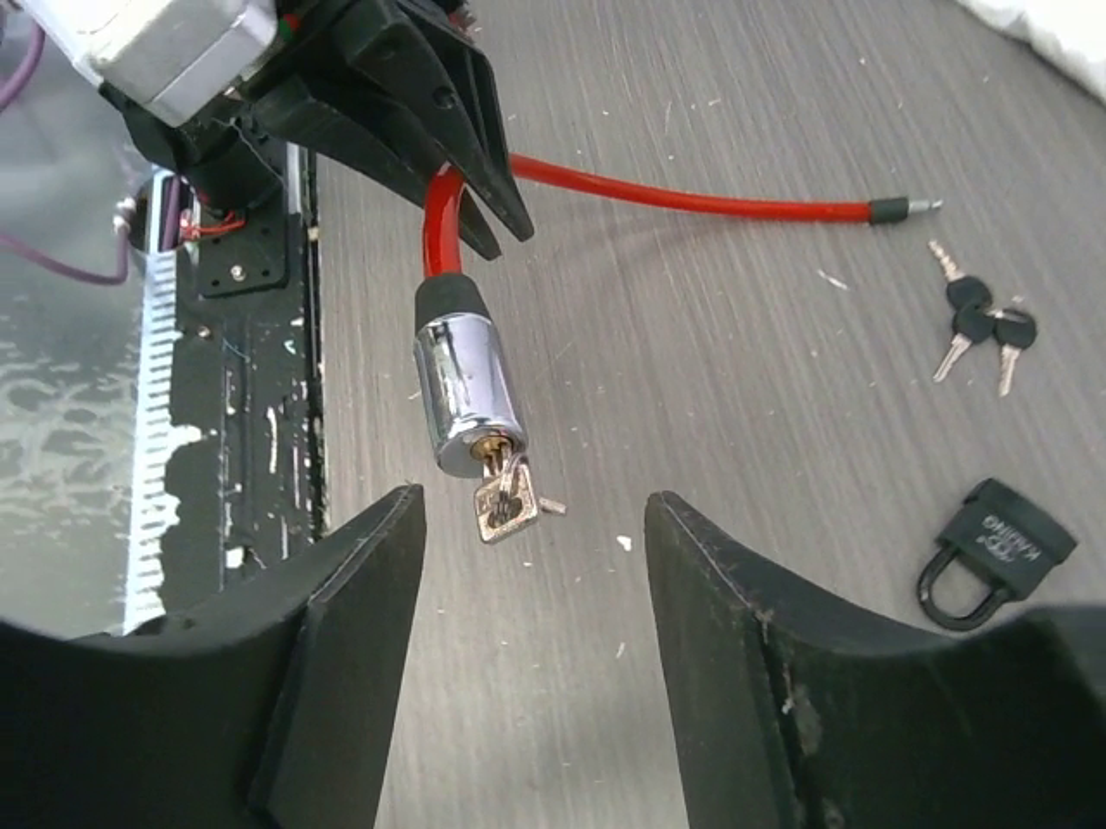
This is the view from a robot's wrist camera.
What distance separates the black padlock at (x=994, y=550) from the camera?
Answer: 38.3 centimeters
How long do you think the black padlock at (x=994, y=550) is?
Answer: 8.8 centimeters
